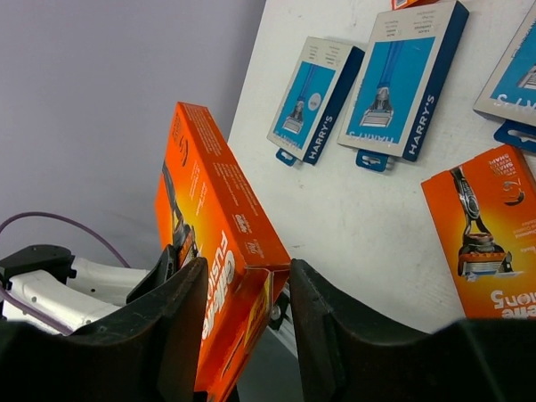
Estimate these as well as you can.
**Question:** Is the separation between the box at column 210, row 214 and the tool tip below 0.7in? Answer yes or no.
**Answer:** no

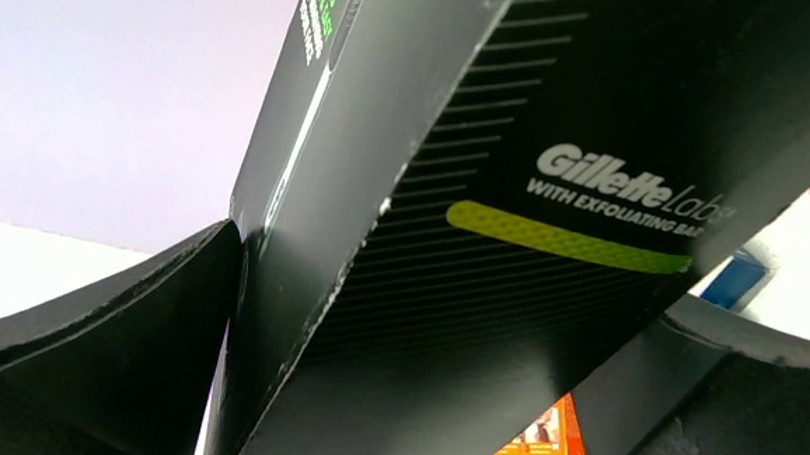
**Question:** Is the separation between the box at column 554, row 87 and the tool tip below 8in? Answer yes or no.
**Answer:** yes

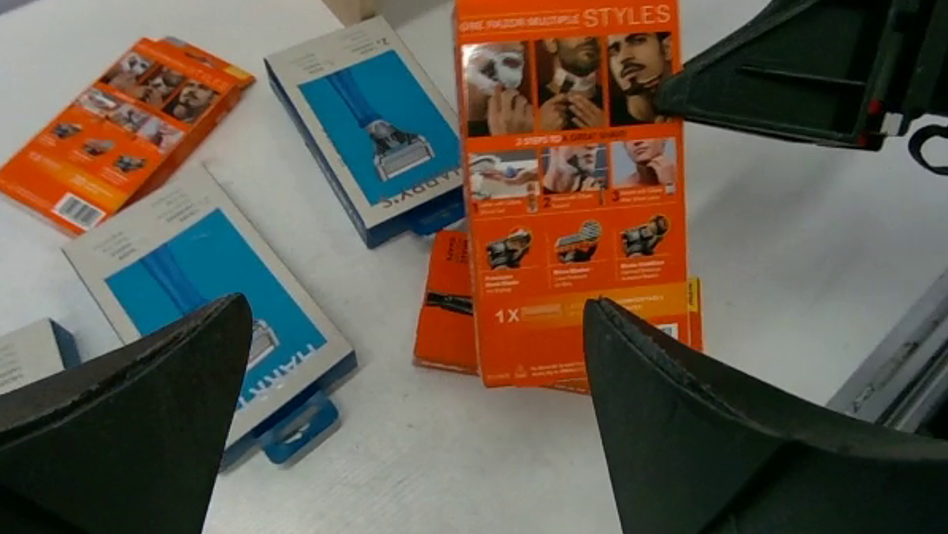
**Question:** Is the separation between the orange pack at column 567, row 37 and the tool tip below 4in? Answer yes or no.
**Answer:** no

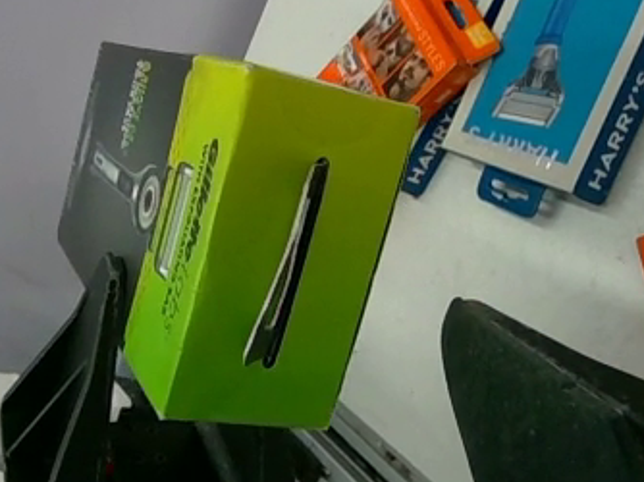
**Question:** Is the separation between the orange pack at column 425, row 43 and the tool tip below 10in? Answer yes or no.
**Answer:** no

